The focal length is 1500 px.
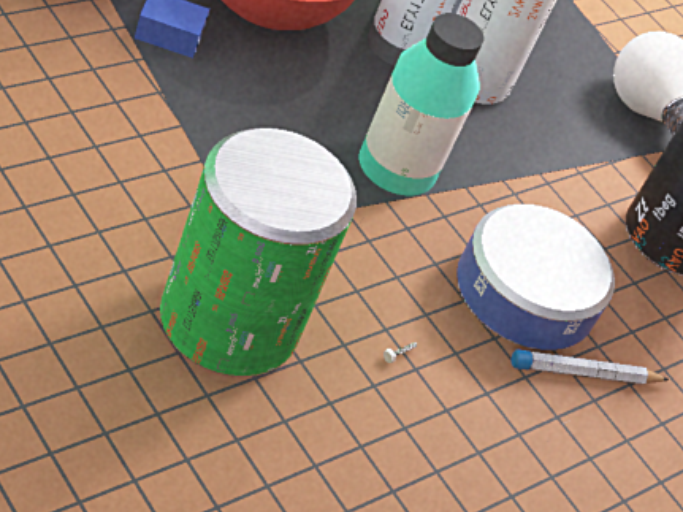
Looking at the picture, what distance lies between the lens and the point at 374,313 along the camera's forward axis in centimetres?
81.7

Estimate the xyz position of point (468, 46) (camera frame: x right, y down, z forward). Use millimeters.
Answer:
(69, -115, 819)

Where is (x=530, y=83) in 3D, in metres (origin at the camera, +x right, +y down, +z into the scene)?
(0.126, -0.115, 0.995)

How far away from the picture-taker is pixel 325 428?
75.5 centimetres

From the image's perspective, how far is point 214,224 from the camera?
2.274 feet

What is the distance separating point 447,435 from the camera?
2.544 feet

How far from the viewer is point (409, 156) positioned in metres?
0.862

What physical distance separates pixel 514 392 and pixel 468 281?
0.068m

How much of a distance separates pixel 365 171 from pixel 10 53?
0.217 meters

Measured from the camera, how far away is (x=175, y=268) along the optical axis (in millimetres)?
742

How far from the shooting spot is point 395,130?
85.6 centimetres

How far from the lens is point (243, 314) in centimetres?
72.0
